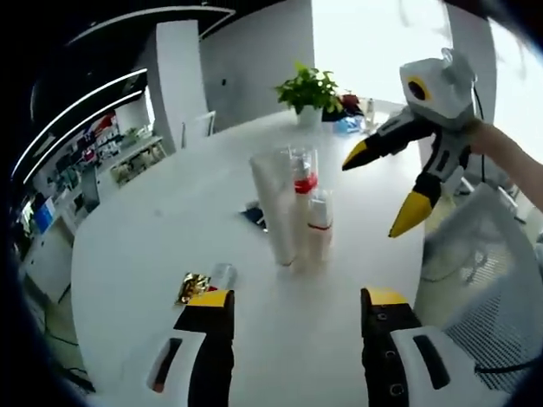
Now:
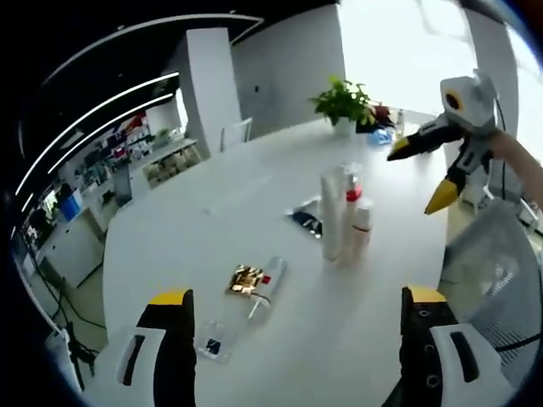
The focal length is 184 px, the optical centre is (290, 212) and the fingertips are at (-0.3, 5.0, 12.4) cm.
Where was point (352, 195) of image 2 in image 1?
[303, 185]
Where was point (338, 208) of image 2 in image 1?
[282, 200]
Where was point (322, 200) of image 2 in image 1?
[260, 191]
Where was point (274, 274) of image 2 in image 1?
[220, 283]
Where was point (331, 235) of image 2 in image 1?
[277, 234]
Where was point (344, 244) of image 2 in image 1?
[298, 245]
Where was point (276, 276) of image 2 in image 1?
[223, 286]
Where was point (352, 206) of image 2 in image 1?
[305, 199]
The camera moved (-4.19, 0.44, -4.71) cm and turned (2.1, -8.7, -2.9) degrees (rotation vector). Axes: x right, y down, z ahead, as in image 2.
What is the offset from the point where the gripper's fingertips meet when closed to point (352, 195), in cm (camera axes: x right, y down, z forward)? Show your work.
Match in image 1: (303, 185)
Lens distortion: too large to triangulate
Depth ≈ 26.1 cm
Right of the camera ≈ 9.1 cm
Down from the camera ≈ -2.5 cm
From the fingertips = (right, down, depth) - fingertips = (9.1, -2.5, 26.1) - (-0.3, 5.0, 12.4) = (9.4, -7.5, 13.7) cm
Would the fingertips close on that exact spot? no
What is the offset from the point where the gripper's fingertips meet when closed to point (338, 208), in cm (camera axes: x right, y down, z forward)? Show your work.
Match in image 1: (282, 200)
Lens distortion: small
With the camera's turn undone = (282, 200) rotated by (-2.1, 8.7, 2.9) degrees = (310, 207)
Parallax in x = 310 - 338 = -28 px
Pixels from centre = 310 - 290 = 20 px
Depth = (focal length × move right - pixels from centre × move ahead) / parallax = (184 × (-4.19) - 20 × (-4.71)) / (-28) = (-770.96 - (-94.2)) / (-28) = -676.76 / (-28) = 24.2 cm
Right of the camera = (x - centre x) × depth / focal length = (338 - 290) × 24.2 / 184 = 6.3 cm
Down from the camera = (y - centre y) × depth / focal length = (208 - 212) × 24.2 / 184 = -0.5 cm
From the fingertips = (right, down, depth) - fingertips = (6.3, -0.5, 24.2) - (-0.3, 5.0, 12.4) = (6.6, -5.5, 11.8) cm
Would the fingertips close on that exact spot? no
